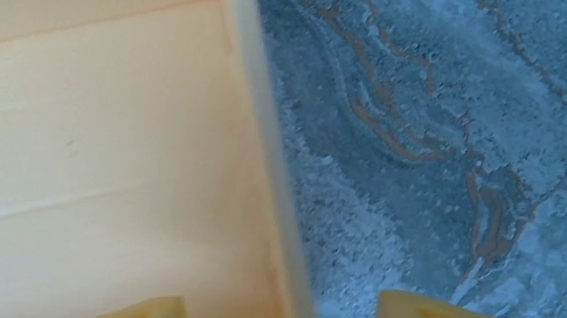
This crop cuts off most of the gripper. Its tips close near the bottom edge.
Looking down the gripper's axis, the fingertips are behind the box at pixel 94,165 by 2 inches.
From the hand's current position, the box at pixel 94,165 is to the left.
